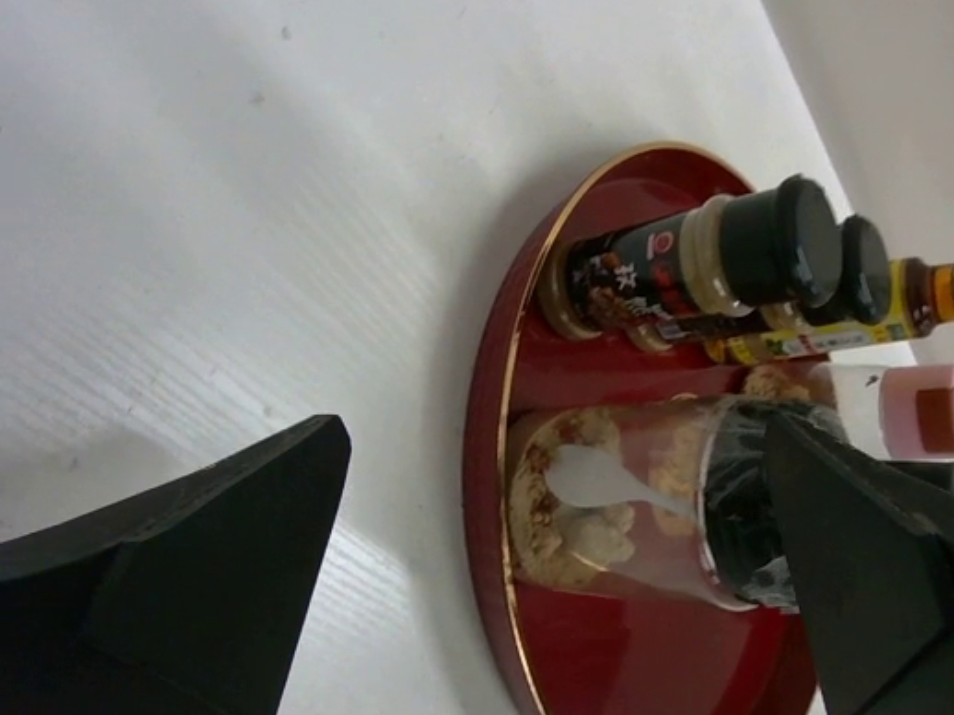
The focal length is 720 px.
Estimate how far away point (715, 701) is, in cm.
34.9
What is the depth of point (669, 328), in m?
0.302
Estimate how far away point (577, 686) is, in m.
0.272
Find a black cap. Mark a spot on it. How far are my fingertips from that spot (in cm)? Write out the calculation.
Where the fingertips would meet: pixel (552, 431), depth ≈ 14.9 cm
Black cap: pixel (779, 234), depth ≈ 21.5 cm
Forward = object depth − fingertip depth = 21.5 − 14.9 = 6.6 cm
Right of the fingertips ≈ 6.6 cm
Down from the fingertips ≈ -5.1 cm
Straight-line distance = √(forward² + right² + down²) = √(6.6² + 6.6² + (-5.1)²) = 10.6 cm
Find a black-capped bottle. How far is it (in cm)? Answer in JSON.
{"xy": [730, 257], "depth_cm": 22.5}
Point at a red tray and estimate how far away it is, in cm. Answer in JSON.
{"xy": [645, 690], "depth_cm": 30.6}
